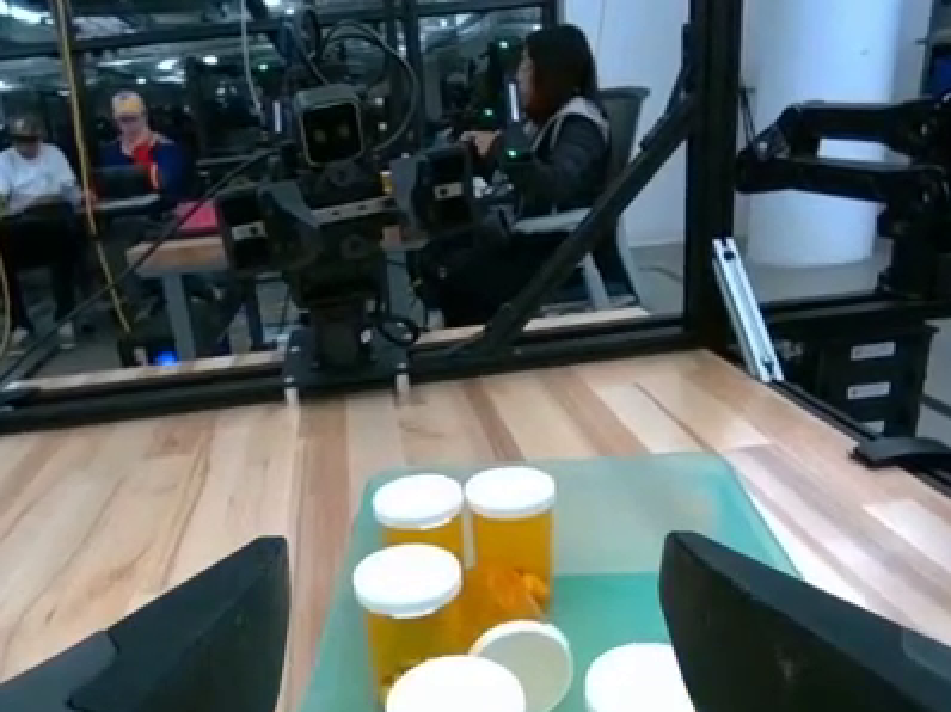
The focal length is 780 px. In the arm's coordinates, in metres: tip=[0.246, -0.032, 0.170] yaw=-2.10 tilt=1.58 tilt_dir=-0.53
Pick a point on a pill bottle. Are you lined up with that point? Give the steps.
Pill bottle: at (457, 698)
Going straight down, the gripper lands: below the picture
Gap right in the picture ≈ -0.006 m
Gap up in the picture ≈ 0.113 m
Picture right, in the arm's axes = (cos(yaw), sin(yaw)) = (cos(-2.10), sin(-2.10)) = (-0.505, -0.863)
Picture up, in the arm's axes = (-sin(yaw), cos(yaw)) = (0.863, -0.505)
Move = gap right * picture right + gap up * picture up = -0.006 * (-0.505, -0.863) + 0.113 * (0.863, -0.505) = (0.101, -0.052) m
Target = tip + move = (0.246, -0.032) + (0.101, -0.052) = (0.347, -0.084) m
Distance to move = sqrt(0.101^2 + (-0.052)^2) = 0.114 m
Lined up (within 0.02 m)? 0.114 >= 0.02, so no
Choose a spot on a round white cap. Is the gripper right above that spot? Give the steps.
Round white cap: at (510, 490)
Going straight down, the gripper lands: below the picture
Gap right in the picture ≈ 0.028 m
Gap up in the picture ≈ 0.263 m
Picture right, in the arm's axes = (cos(yaw), sin(yaw)) = (cos(-2.10), sin(-2.10)) = (-0.505, -0.863)
Picture up, in the arm's axes = (-sin(yaw), cos(yaw)) = (0.863, -0.505)
Move = gap right * picture right + gap up * picture up = 0.028 * (-0.505, -0.863) + 0.263 * (0.863, -0.505) = (0.213, -0.157) m
Target = tip + move = (0.246, -0.032) + (0.213, -0.157) = (0.459, -0.189) m
Distance to move = sqrt(0.213^2 + (-0.157)^2) = 0.265 m
Lined up (within 0.02 m)? 0.265 >= 0.02, so no
